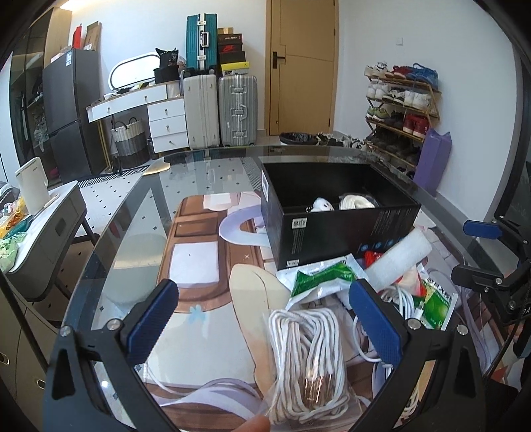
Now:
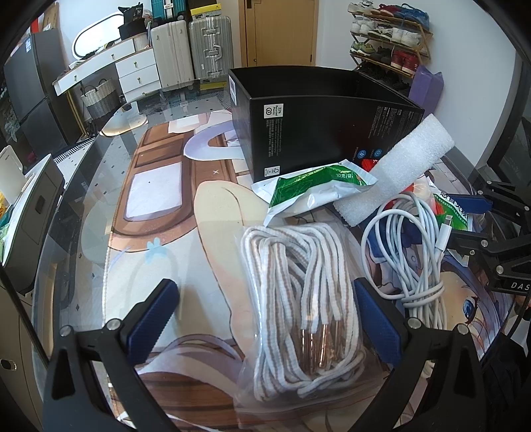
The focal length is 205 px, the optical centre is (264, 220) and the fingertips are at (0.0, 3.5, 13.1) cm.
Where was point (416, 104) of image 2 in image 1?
[414, 199]
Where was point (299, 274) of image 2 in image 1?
[307, 343]
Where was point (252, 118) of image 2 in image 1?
[282, 227]
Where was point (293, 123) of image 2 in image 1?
[313, 229]
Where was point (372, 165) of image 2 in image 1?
[371, 259]
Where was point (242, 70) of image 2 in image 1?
[272, 166]
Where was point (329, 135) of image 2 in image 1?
[339, 236]
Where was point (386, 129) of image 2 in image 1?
[385, 227]
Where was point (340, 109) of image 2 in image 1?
[349, 218]
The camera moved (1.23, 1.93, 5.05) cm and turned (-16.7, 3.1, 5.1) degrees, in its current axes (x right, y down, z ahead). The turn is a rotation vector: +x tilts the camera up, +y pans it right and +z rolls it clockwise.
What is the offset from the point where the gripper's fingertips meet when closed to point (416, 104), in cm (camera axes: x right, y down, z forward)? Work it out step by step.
In image 1: (414, 199)
Lens distortion: too large to triangulate
Depth ≈ 13.9 cm
Right of the camera ≈ 15.4 cm
Down from the camera ≈ -11.8 cm
Offset = (right, down, depth) − fingertips = (15.4, -11.8, 13.9) − (0.0, 3.5, 13.1) = (15.4, -15.3, 0.8) cm
Between the fingers? no
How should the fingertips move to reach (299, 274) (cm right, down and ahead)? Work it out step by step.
In image 1: (307, 343)
Lens distortion: too large to triangulate
Depth ≈ 9.9 cm
Right of the camera ≈ 1.8 cm
Down from the camera ≈ 2.7 cm
Offset = (right, down, depth) − fingertips = (1.8, 2.7, 9.9) − (0.0, 3.5, 13.1) = (1.8, -0.8, -3.2) cm
Between the fingers? maybe
